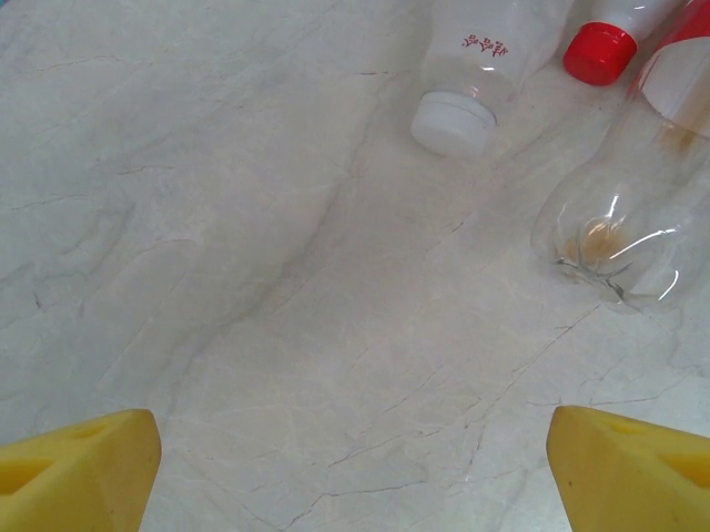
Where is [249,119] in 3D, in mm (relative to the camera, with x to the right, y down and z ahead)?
(-68, -101, 295)

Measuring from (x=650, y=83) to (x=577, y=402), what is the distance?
0.165 metres

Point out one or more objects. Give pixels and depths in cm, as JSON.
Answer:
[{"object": "red cap", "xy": [597, 50], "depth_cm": 21.5}, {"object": "white-cap bottle", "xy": [472, 61], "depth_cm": 20.0}]

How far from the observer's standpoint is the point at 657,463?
0.066m

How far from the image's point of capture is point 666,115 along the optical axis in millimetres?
223

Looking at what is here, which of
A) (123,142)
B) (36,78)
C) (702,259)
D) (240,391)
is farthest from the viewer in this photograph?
(36,78)

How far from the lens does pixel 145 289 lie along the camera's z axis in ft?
0.980

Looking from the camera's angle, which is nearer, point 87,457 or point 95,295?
point 87,457

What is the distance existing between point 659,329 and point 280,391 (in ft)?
0.682

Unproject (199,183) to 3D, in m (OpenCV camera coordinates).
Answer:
(-0.103, -0.058, 0.299)

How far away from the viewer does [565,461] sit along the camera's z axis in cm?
8.8

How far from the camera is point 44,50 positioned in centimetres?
35.5

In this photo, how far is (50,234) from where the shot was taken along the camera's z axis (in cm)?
32.8

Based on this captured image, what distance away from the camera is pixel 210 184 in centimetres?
29.6

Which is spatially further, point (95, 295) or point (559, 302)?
point (95, 295)

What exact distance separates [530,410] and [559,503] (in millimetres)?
47

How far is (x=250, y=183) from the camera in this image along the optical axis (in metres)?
0.288

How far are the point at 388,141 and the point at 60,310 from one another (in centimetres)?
26.4
